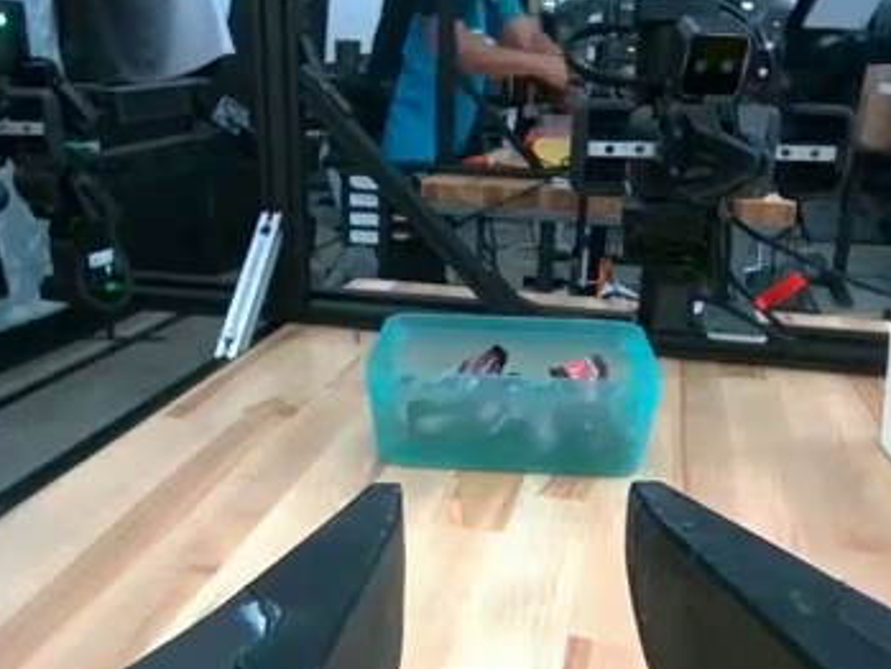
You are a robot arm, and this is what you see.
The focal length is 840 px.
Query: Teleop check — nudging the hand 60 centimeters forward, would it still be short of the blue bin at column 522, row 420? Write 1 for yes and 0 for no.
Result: 0
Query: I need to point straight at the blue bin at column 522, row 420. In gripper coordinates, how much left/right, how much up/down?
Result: right 2.7 centimeters, down 14.1 centimeters
